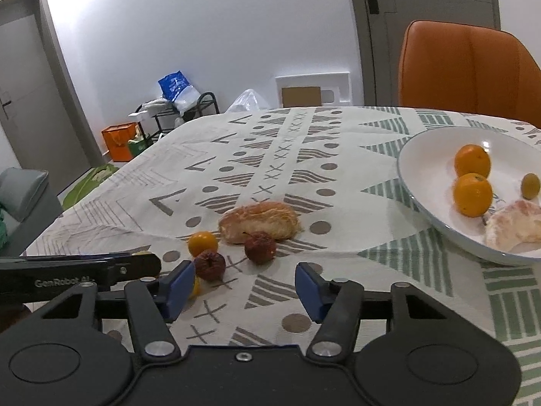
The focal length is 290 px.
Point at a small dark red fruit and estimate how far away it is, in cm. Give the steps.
Pixel: (209, 264)
Opposite edges: (207, 249), (212, 280)
Size in the image = sqrt((212 - 207)**2 + (280 - 249)**2) = 31 px
Actual size ~ 2.4 cm
Depth = focal length * actual size / size in the image = 290 * 2.4 / 31 = 22.5 cm
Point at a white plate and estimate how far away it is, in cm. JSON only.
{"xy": [425, 162], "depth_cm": 24.0}
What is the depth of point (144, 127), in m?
2.084
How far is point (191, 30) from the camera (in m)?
1.648
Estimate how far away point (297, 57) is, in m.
1.519
